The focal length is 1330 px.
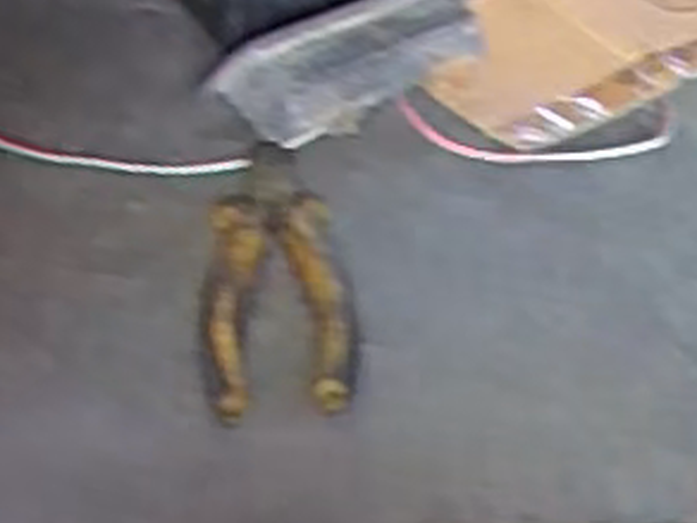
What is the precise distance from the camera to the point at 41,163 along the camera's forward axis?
0.596m

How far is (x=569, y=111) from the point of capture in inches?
25.19

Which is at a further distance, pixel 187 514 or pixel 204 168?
pixel 204 168

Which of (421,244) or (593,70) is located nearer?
(421,244)

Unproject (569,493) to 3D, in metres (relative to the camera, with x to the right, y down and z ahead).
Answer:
(0.078, 0.081, 0.467)

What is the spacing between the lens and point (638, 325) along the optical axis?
53.8cm

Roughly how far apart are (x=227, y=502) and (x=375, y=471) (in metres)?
0.051

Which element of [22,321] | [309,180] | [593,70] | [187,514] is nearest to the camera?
[187,514]

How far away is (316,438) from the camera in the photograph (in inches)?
18.49

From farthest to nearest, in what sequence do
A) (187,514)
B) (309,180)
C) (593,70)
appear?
(593,70) > (309,180) > (187,514)

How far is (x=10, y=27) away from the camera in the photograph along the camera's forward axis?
27.74 inches

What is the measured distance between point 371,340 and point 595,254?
0.382 ft

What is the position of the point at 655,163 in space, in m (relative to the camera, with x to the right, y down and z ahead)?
(0.142, -0.045, 0.610)

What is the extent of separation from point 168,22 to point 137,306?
0.236m

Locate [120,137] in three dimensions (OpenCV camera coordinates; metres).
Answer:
(-0.102, -0.056, 0.605)

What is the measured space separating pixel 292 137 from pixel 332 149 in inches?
0.76

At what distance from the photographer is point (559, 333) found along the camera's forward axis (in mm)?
522

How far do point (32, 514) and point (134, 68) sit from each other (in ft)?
0.914

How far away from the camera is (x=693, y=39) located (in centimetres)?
68.4

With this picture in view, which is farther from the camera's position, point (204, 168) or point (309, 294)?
point (204, 168)

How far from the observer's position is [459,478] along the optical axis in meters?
0.462

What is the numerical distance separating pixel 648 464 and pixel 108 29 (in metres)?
0.375

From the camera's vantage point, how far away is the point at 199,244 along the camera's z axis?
547 millimetres
